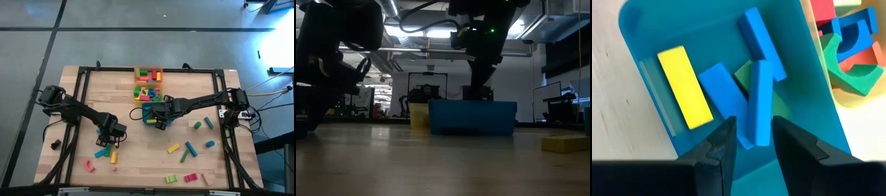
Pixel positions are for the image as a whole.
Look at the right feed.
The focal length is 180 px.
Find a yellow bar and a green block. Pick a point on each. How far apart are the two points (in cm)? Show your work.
Yellow bar: pixel (684, 85), depth ≈ 16.3 cm
Green block: pixel (745, 75), depth ≈ 17.6 cm
Difference in the image plane ≈ 5.7 cm
Depth difference = 17.6 - 16.3 = 1.3 cm
Distance = √(difference in the image plane² + depth difference²) = √(5.7² + 1.3²) = 5.8 cm
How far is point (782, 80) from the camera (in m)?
0.188
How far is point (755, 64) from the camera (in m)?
0.166
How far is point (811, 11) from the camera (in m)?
0.138
